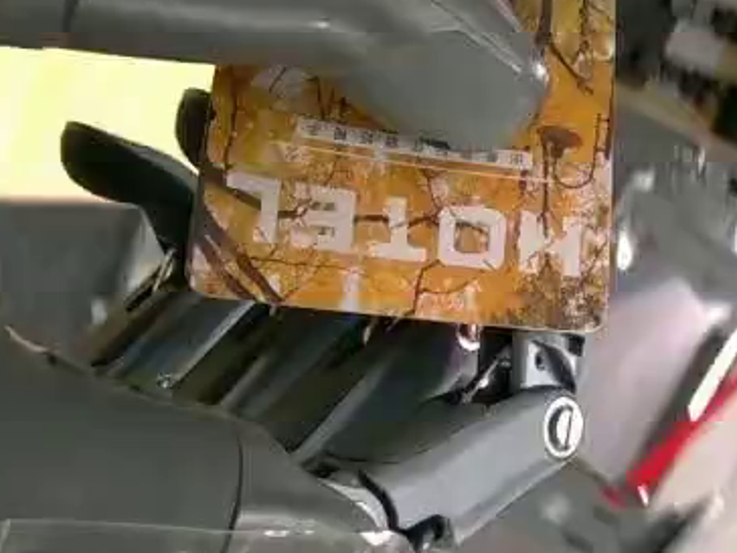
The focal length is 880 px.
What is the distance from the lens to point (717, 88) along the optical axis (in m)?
2.06

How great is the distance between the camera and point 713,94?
207.4 centimetres

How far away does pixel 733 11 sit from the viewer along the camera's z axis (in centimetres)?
205.9

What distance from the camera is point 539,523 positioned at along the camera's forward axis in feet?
4.18

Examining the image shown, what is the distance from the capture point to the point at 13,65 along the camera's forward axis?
0.40 meters

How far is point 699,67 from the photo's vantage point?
210.9 cm

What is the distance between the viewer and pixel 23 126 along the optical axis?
42.7 cm
